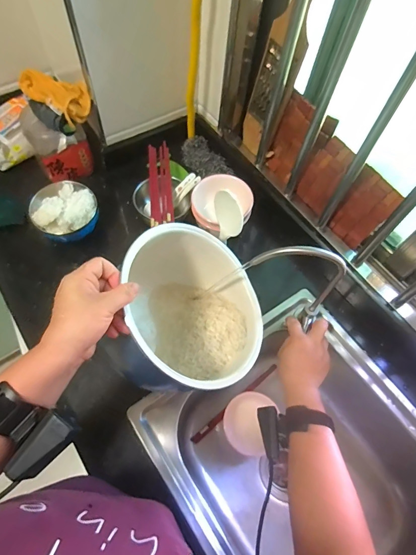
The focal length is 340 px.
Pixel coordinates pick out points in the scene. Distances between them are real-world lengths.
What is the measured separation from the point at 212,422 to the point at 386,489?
362 mm

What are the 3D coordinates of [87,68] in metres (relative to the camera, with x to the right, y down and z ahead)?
(-0.212, -0.367, 0.592)

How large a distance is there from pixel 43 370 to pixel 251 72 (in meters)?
0.651

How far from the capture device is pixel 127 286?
0.383m

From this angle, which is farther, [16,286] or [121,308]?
[16,286]

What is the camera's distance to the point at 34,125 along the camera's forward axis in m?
0.648

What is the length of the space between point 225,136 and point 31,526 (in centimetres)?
74.6

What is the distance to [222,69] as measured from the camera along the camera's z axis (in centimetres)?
66.1

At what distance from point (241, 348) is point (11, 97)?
0.771 m

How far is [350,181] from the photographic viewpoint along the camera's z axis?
1.819 ft

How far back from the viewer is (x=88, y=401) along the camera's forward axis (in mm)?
542

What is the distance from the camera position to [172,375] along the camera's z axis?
0.398 m

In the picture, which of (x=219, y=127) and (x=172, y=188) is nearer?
(x=172, y=188)

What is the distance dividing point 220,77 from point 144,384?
0.603 metres

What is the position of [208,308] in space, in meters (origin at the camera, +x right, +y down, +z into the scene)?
(0.001, 0.053, 0.566)

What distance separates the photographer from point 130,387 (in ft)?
1.802

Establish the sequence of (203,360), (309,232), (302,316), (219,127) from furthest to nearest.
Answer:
(219,127) → (309,232) → (302,316) → (203,360)

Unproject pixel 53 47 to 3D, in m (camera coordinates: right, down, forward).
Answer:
(-0.367, -0.547, 0.802)

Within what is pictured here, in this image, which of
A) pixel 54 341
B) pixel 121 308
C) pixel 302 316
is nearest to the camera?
pixel 54 341

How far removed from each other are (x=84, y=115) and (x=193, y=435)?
66.1 cm

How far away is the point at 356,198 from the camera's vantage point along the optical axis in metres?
0.603

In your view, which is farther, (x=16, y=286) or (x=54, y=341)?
(x=16, y=286)

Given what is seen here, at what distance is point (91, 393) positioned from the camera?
1.794 feet
